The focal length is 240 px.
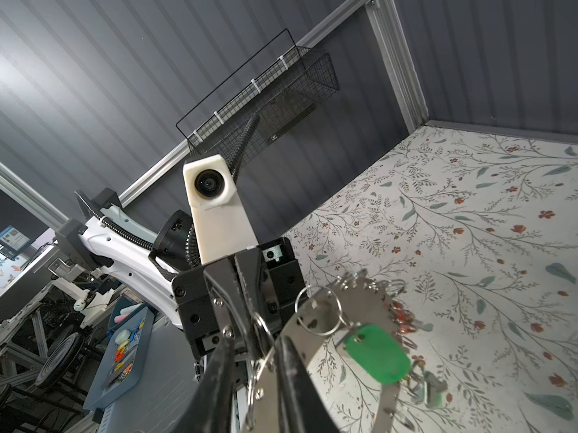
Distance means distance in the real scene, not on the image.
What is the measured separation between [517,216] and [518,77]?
283mm

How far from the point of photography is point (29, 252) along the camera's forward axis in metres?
0.680

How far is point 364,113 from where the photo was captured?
2.580ft

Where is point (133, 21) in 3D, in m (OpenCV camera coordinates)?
(-0.363, -0.428, 0.511)

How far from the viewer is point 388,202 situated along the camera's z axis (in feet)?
2.073

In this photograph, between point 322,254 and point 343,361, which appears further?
point 322,254

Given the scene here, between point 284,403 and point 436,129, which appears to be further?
point 436,129

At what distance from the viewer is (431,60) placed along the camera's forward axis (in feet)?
2.207

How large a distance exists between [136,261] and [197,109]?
17.67 inches

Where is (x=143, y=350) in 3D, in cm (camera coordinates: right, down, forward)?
(-46.0, 39.5, 71.5)

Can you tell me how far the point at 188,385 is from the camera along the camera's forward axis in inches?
21.87

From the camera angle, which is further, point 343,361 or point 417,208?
point 417,208

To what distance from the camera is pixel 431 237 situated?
0.510m

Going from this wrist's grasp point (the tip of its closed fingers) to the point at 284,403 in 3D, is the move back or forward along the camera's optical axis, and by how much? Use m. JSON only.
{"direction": "back", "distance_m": 0.021}

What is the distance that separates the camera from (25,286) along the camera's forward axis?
68.8 centimetres

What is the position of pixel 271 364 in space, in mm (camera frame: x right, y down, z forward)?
(-8, 61, 108)

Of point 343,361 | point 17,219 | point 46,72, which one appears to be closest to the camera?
point 343,361

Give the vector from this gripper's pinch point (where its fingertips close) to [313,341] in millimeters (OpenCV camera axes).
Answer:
(25, 8, 26)

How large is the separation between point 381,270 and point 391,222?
12.3 cm

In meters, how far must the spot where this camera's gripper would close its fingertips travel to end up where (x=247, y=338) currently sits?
0.017

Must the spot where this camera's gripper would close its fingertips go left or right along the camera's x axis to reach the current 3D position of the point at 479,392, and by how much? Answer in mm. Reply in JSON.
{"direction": "right", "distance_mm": 241}

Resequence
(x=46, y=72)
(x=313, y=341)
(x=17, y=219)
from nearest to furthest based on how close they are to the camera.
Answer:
(x=313, y=341) → (x=46, y=72) → (x=17, y=219)

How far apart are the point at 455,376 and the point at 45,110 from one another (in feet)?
3.078

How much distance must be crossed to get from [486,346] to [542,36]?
49.0cm

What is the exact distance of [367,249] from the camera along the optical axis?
1.856 ft

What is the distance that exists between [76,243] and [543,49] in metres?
0.823

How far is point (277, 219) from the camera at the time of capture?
32.83 inches
